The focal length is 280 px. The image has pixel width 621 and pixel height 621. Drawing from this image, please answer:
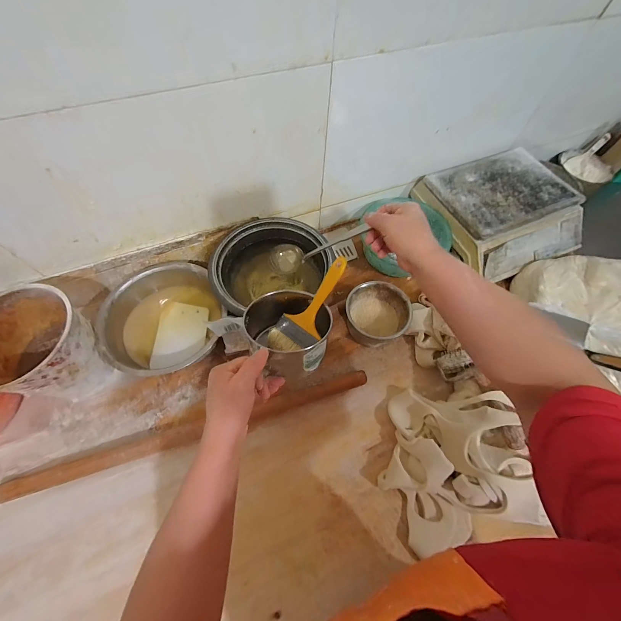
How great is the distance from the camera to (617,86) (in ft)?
2.625

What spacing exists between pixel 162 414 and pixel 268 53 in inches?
24.93

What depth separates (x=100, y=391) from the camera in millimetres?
567

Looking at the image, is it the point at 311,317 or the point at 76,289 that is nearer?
the point at 311,317

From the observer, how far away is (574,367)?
0.287 meters

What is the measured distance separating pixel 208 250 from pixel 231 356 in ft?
0.826

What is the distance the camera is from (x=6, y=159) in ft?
1.262

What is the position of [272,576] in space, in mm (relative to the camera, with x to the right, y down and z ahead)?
(-61, 423, 451)

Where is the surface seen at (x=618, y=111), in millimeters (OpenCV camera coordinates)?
(858, -556, 792)

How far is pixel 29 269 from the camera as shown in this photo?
531 mm

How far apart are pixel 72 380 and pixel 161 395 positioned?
14.6cm

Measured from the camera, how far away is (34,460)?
51.4cm

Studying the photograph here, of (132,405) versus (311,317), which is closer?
(311,317)

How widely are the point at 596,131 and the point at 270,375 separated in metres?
1.123

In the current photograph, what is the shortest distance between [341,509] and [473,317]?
394 millimetres

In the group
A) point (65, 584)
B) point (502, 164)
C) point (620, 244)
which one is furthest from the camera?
point (620, 244)

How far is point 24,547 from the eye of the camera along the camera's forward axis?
46.3 centimetres

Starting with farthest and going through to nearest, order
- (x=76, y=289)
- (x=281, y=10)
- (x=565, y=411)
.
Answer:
(x=76, y=289), (x=281, y=10), (x=565, y=411)

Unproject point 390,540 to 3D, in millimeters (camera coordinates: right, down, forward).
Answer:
(132, 383, 473)

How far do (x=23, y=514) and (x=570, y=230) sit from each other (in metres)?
1.240

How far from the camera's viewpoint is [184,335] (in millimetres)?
580

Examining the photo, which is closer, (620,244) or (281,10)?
(281,10)

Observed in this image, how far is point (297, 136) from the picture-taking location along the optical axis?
1.726 feet
